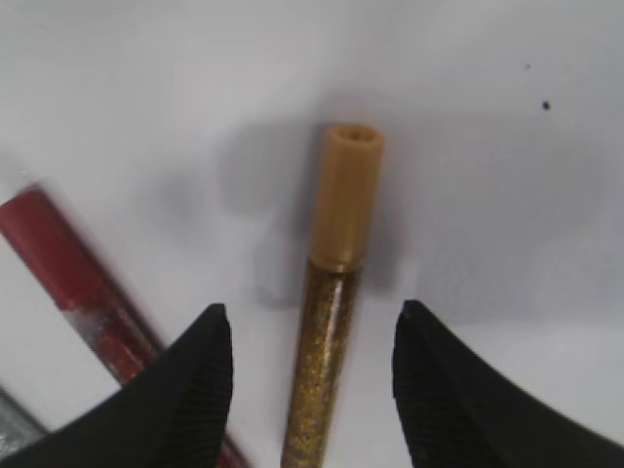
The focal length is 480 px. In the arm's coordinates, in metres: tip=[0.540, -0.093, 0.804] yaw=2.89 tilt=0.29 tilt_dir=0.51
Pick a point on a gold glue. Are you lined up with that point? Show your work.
Gold glue: pixel (336, 293)
Going straight down, the gripper lands at: (310, 313)
Error right in the image ≈ 0.007 m
Error up in the image ≈ 0.007 m
Image right, in the arm's axes = (cos(yaw), sin(yaw)) = (cos(2.89), sin(2.89)) = (-0.969, 0.249)
Image up, in the arm's axes = (-sin(yaw), cos(yaw)) = (-0.249, -0.969)
Move = error right × image right + error up × image up = 0.007 × (-0.969, 0.249) + 0.007 × (-0.249, -0.969) = (-0.009, -0.005) m
Goal = tip + move = (0.540, -0.093) + (-0.009, -0.005) = (0.531, -0.098) m
Distance to move = √((-0.009)² + (-0.005)²) = 0.010 m
Lined up (within 0.02 m)? 0.010 < 0.02, so yes
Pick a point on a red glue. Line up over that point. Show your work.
Red glue: pixel (78, 283)
Going straight down, the gripper lands at: (310, 313)
Error right in the image ≈ -0.065 m
Error up in the image ≈ -0.002 m
Image right, in the arm's axes = (cos(yaw), sin(yaw)) = (cos(2.89), sin(2.89)) = (-0.969, 0.249)
Image up, in the arm's axes = (-sin(yaw), cos(yaw)) = (-0.249, -0.969)
Move = error right × image right + error up × image up = -0.065 × (-0.969, 0.249) + (-0.002) × (-0.249, -0.969) = (0.063, -0.014) m
Goal = tip + move = (0.540, -0.093) + (0.063, -0.014) = (0.603, -0.107) m
Distance to move = √(0.063² + (-0.014)²) = 0.065 m
Lined up to begin with (within 0.02 m)? 0.065 ≥ 0.02, so no
